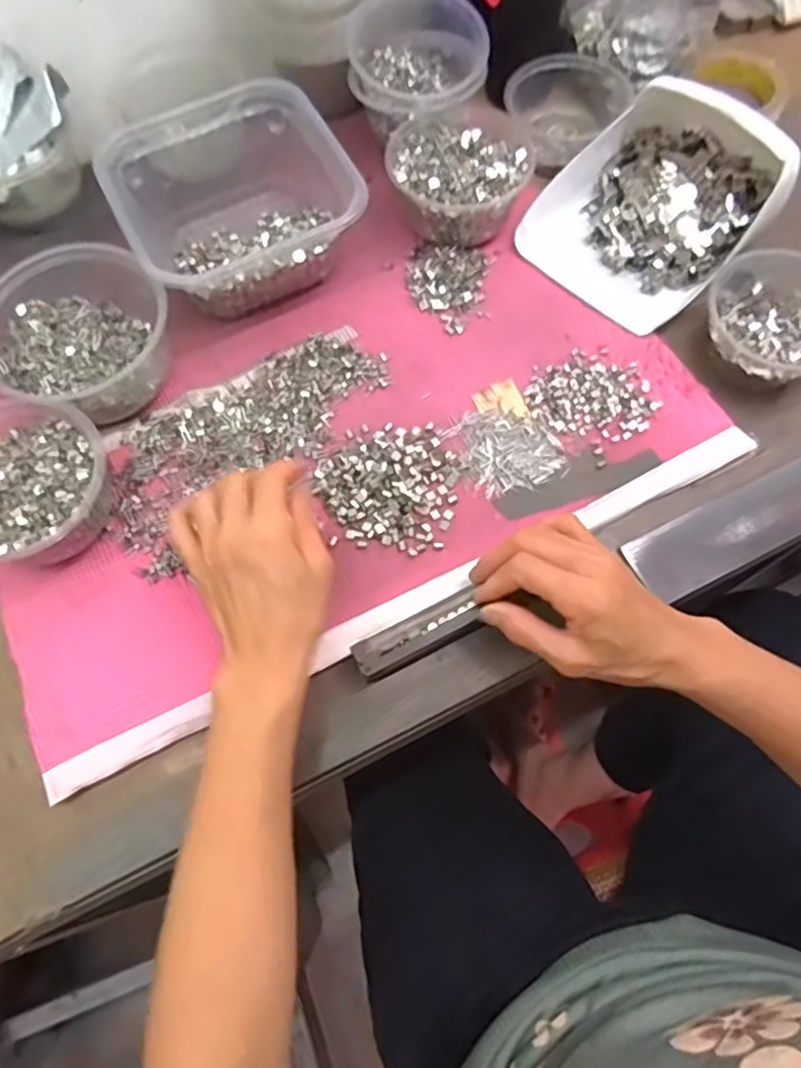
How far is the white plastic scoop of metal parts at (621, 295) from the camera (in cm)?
51.5
